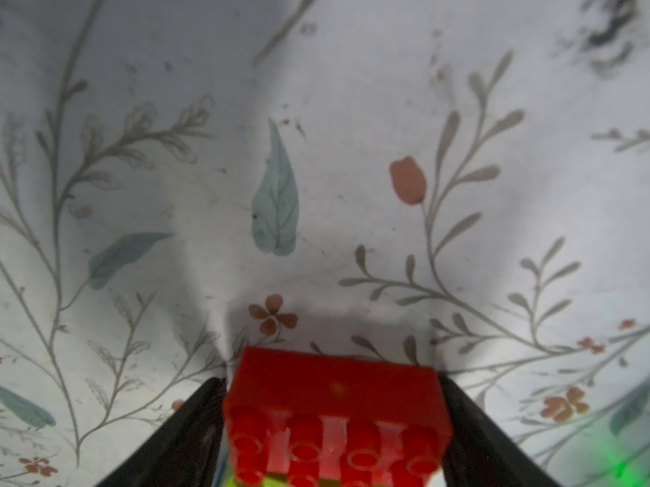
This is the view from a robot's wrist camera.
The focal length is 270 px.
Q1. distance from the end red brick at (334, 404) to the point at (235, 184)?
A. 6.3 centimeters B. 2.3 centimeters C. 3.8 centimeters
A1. A. 6.3 centimeters

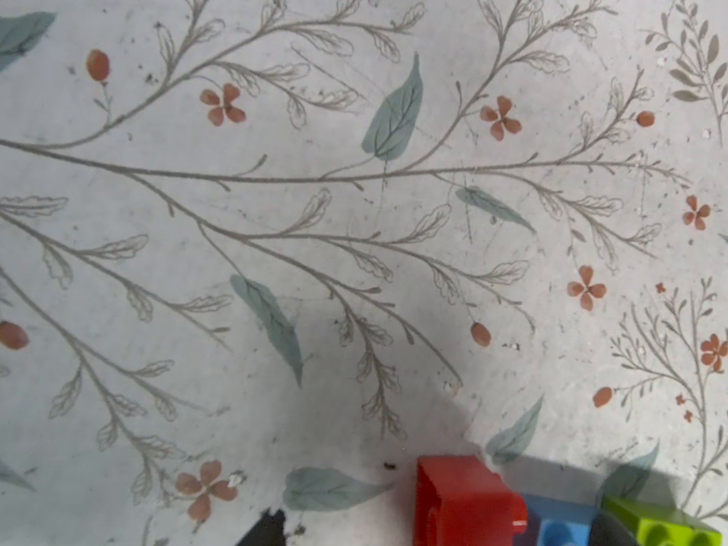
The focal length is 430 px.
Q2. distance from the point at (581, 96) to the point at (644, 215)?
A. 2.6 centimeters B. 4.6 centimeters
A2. B. 4.6 centimeters

